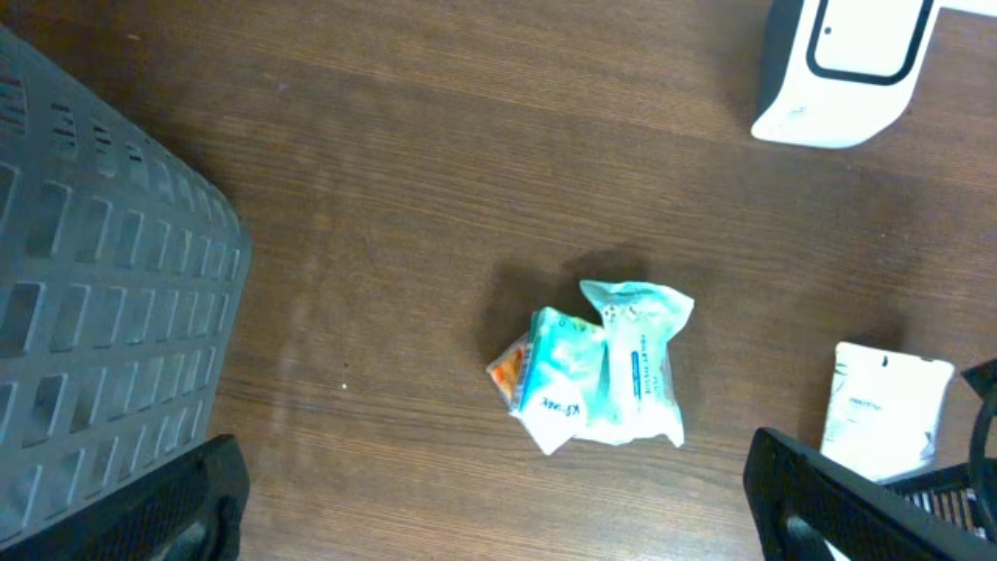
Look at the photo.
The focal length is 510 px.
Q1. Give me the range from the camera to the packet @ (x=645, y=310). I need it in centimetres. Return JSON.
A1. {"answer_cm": 35.1}

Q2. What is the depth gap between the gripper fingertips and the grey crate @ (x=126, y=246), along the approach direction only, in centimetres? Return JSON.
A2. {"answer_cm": 14.2}

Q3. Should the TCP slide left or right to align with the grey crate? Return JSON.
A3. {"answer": "left"}

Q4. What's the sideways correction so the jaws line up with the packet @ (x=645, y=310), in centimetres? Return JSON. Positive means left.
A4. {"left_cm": -10.2}

